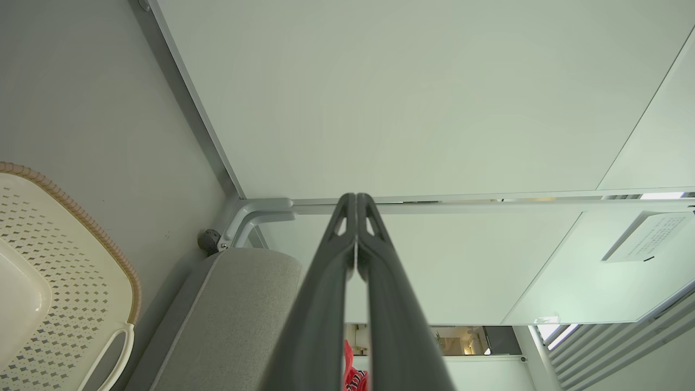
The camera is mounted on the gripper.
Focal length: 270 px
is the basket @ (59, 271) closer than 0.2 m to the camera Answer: no
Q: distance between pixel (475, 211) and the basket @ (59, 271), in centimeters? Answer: 99.3 cm
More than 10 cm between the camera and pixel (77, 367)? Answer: yes
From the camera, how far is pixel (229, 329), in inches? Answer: 21.2 in
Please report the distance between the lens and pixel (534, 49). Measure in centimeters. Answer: 55.5 cm
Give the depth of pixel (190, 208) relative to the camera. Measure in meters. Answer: 0.730 m
